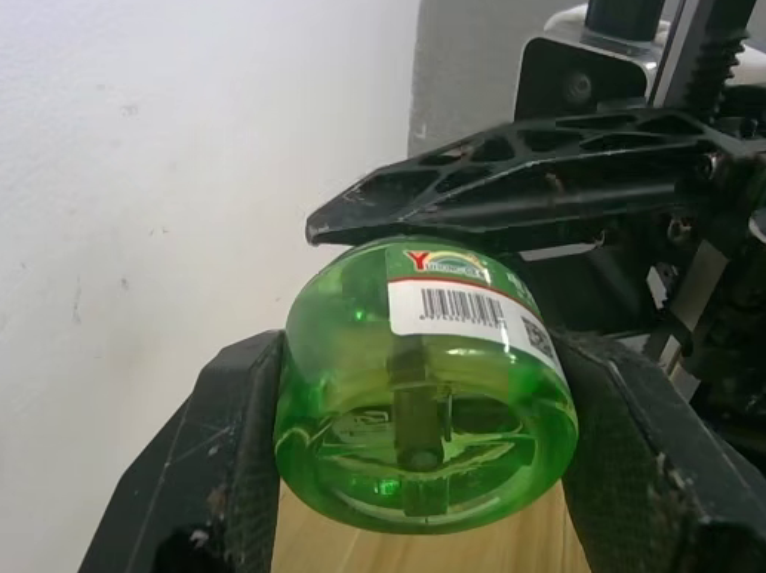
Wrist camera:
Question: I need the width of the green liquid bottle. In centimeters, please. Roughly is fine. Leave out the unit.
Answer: 4

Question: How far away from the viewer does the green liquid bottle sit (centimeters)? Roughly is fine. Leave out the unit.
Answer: 8

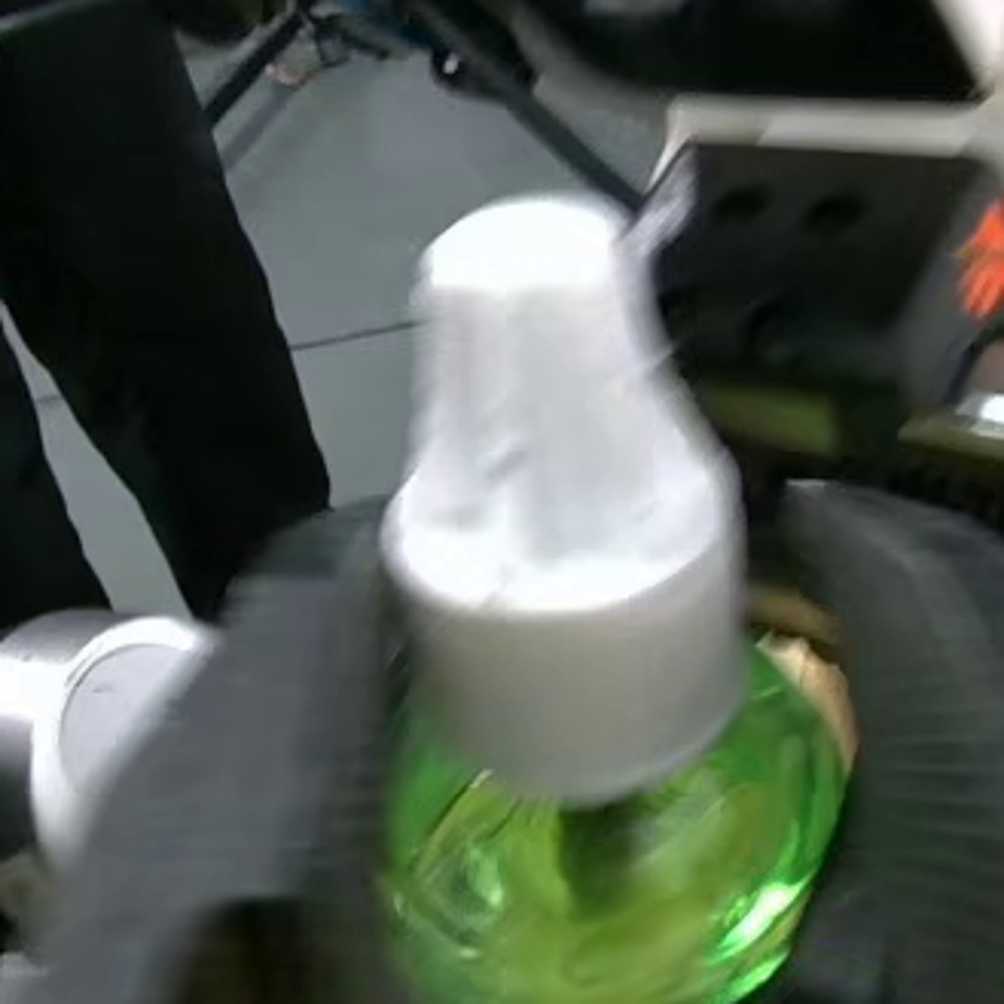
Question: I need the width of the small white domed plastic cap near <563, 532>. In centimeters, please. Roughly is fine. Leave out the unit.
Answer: 3

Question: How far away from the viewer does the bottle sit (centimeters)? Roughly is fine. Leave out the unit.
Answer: 10

